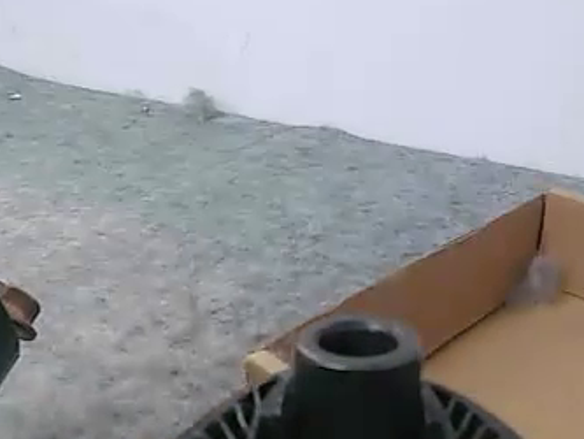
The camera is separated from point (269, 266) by 363 mm.
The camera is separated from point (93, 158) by 498 mm.
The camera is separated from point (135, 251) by 385 mm.
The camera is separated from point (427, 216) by 402 mm.
